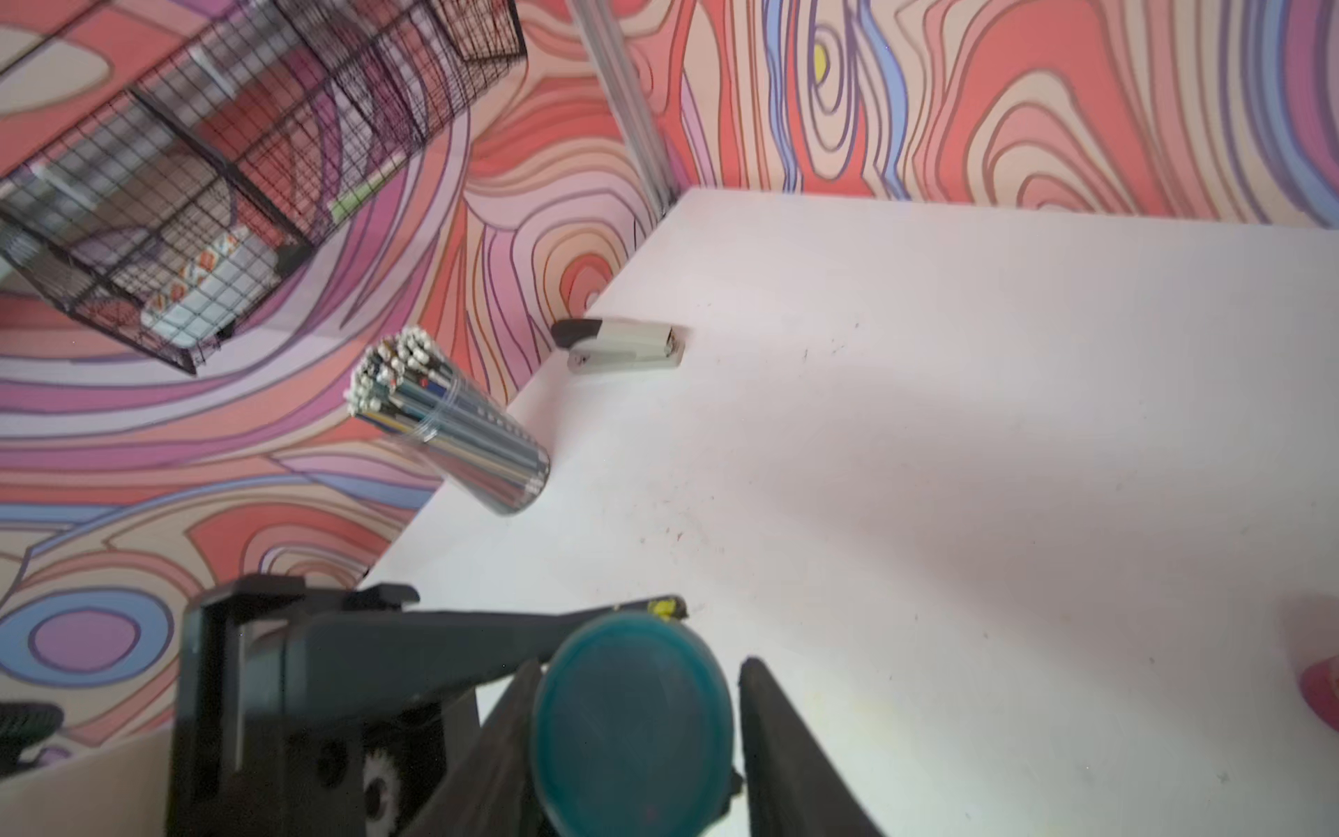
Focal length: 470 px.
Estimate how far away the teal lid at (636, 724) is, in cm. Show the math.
Physical size ~ 3.3 cm
Opposite edges: (532, 724), (734, 724)
Size in the image = 734 - 532 = 202 px
Distance from the camera = focal length * physical size / size in the image = 470 * 3.3 / 202 = 7.7 cm
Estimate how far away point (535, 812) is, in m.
0.084
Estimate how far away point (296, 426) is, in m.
0.517
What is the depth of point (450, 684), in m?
0.096
